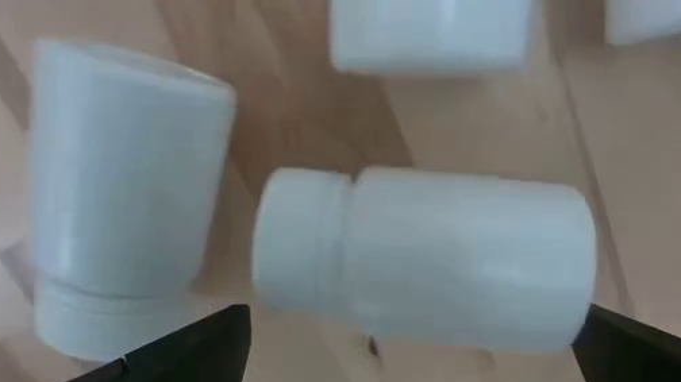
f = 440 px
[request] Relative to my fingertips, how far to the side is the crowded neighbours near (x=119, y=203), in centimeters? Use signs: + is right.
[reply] -6.4
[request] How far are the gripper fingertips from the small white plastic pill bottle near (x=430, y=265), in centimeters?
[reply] 2.5
